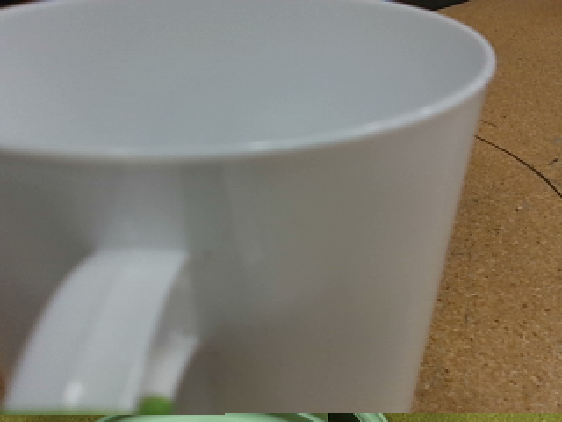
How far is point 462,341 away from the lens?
240 millimetres

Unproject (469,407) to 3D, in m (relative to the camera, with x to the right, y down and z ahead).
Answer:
(0.071, 0.077, 0.213)

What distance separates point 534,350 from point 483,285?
4.2cm

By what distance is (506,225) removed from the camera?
0.306m

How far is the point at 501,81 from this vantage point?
0.472 meters

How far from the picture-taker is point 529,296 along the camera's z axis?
26.0 centimetres

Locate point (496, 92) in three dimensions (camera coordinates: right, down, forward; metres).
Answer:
(0.173, -0.099, 0.455)

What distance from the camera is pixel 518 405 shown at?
0.697 feet

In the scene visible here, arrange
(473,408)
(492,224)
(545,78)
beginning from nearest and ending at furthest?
1. (473,408)
2. (492,224)
3. (545,78)

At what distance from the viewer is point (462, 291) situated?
0.265 m

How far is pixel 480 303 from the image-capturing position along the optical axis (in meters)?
0.258

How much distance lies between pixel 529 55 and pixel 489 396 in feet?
1.336

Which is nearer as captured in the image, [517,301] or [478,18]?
[517,301]

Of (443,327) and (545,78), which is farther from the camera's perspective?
(545,78)

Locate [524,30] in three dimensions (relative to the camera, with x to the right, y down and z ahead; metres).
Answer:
(0.252, -0.193, 0.583)

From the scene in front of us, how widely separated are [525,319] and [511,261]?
0.134ft

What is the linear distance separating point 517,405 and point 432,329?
47mm

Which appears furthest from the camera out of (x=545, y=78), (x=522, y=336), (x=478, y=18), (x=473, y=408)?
(x=478, y=18)

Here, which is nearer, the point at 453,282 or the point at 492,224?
the point at 453,282

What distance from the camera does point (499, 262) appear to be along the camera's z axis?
281 mm

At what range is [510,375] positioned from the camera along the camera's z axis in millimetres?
224

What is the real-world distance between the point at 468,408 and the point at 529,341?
4.8cm
